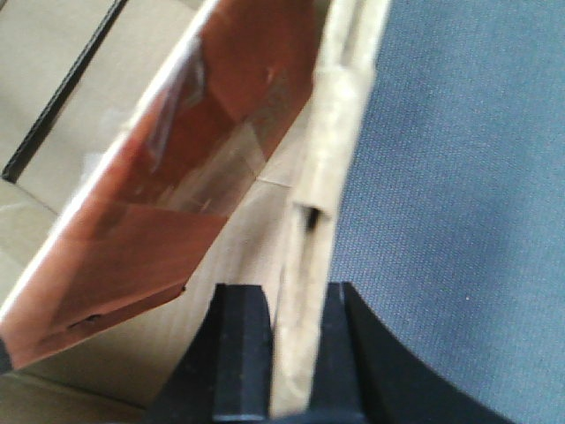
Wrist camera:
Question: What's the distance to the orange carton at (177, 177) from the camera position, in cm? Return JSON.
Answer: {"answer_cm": 13}

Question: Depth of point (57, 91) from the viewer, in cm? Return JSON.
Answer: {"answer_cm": 28}

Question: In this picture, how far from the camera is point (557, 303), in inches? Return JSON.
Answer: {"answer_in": 10}

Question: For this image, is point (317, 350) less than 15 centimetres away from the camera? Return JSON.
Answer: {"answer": true}

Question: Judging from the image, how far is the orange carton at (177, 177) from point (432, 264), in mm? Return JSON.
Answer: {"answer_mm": 183}

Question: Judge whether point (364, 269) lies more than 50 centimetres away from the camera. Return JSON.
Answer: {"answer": false}

